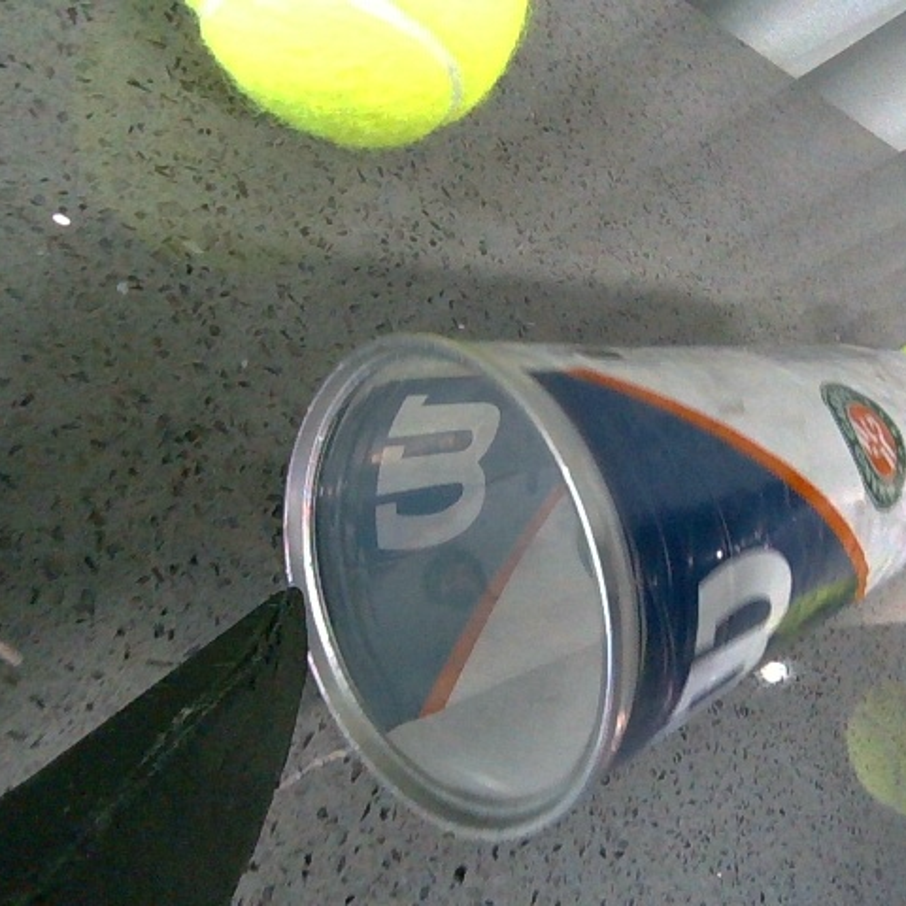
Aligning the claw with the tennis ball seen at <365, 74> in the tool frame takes 0.040 metres left and 0.063 metres up.
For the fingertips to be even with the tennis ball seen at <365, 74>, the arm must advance 0.075 metres.
